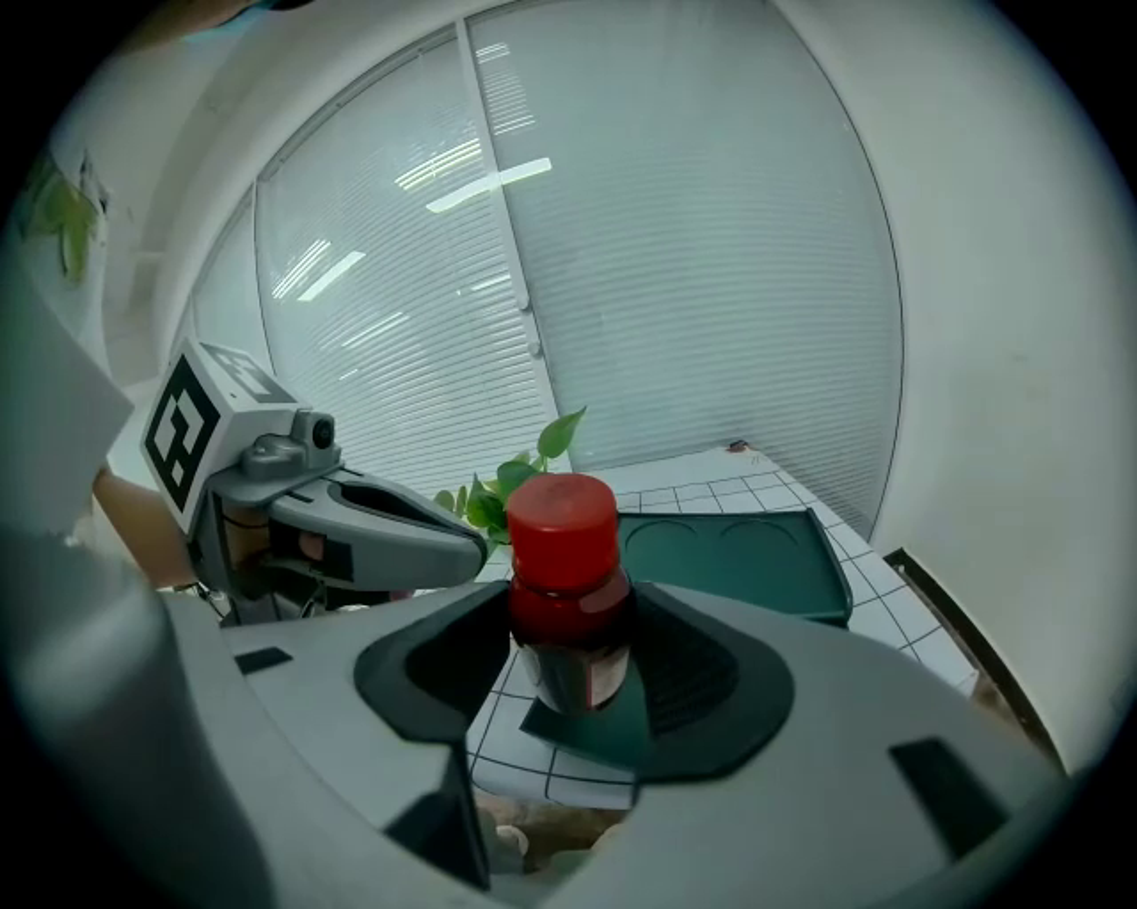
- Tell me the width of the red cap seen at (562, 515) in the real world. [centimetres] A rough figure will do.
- 3 cm
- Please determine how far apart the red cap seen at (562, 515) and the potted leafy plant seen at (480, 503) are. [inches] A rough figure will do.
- They're about 11 in apart.
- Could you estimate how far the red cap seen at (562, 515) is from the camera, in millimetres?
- 80 mm or so.
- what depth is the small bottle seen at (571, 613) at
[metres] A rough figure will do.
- Its depth is about 0.08 m.
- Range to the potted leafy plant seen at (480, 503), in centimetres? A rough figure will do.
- 34 cm from the camera.
